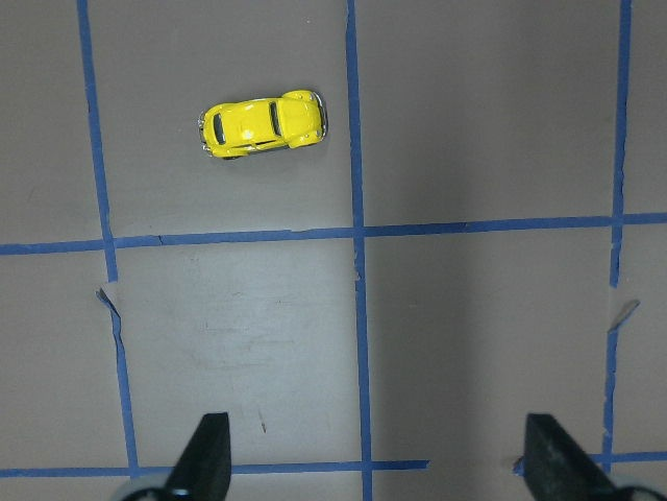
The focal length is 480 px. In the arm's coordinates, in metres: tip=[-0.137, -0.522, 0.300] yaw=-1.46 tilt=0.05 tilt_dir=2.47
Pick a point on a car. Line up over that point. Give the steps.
Car: at (290, 120)
Spot straight below the gripper: (359, 269)
Gap right in the picture ≈ -0.059 m
Gap up in the picture ≈ 0.134 m
Picture right, in the arm's axes = (cos(yaw), sin(yaw)) = (cos(-1.46), sin(-1.46)) = (0.111, -0.994)
Picture up, in the arm's axes = (-sin(yaw), cos(yaw)) = (0.994, 0.111)
Move = gap right · picture right + gap up · picture up = -0.059 · (0.111, -0.994) + 0.134 · (0.994, 0.111) = (0.127, 0.074) m
Target = tip + move = (-0.137, -0.522) + (0.127, 0.074) = (-0.010, -0.448) m
Length of the move = √(0.127² + 0.074²) = 0.147 m
Lined up before the move (within 0.02 m)? 0.147 ≥ 0.02, so no
